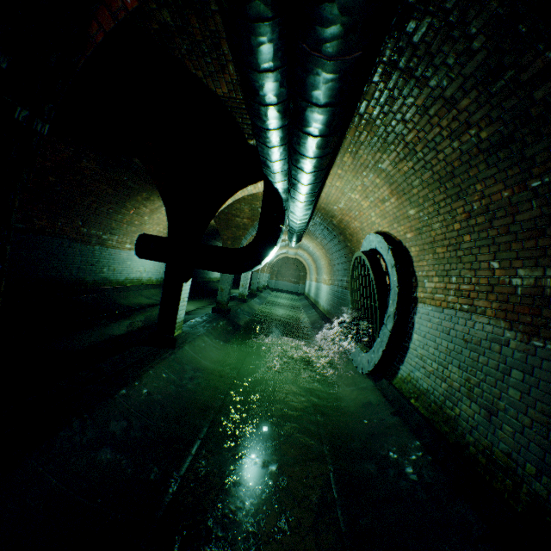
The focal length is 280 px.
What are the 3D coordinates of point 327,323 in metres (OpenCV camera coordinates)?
(2.51, 2.30, 13.26)

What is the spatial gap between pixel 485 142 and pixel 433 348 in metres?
2.85

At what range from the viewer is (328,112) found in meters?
2.38

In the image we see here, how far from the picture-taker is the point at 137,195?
34.6ft

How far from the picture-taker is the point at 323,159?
3.44 m

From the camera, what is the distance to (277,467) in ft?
11.6

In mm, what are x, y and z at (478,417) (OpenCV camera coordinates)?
(2288, 1598, 3109)

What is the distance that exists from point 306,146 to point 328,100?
0.85 metres

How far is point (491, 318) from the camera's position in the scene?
3143 millimetres

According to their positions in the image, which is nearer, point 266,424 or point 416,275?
point 266,424

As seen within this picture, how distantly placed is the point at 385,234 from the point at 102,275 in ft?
34.4

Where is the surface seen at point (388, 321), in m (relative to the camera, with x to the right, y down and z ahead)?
(2.21, 0.90, 5.38)

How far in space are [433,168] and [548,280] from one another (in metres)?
1.99

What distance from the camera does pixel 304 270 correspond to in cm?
3541

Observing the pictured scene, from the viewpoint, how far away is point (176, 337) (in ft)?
19.3

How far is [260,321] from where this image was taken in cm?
1283

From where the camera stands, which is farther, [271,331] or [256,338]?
[271,331]

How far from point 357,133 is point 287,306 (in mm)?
18454

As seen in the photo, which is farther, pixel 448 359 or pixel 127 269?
pixel 127 269

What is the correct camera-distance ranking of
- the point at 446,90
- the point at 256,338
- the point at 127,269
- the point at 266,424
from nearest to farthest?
the point at 446,90 < the point at 266,424 < the point at 256,338 < the point at 127,269

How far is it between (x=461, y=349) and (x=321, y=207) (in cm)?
633

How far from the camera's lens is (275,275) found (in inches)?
1406

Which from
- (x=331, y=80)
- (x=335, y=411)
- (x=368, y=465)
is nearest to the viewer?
(x=331, y=80)
